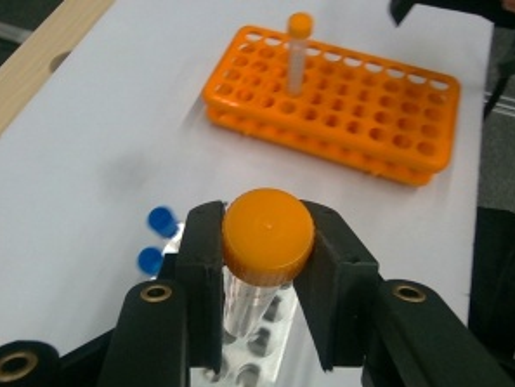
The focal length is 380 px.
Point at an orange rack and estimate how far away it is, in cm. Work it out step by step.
Pixel: (370, 117)
Edge pixels: (213, 72), (453, 136)
Apparent size = sqrt((453 - 213)**2 + (136 - 72)**2) = 248 px
Physical size ~ 24.1 cm
Distance = focal length * physical size / apparent size = 380 * 24.1 / 248 = 36.9 cm
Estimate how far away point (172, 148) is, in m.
0.407
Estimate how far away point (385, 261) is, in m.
0.343
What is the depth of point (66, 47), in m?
0.520
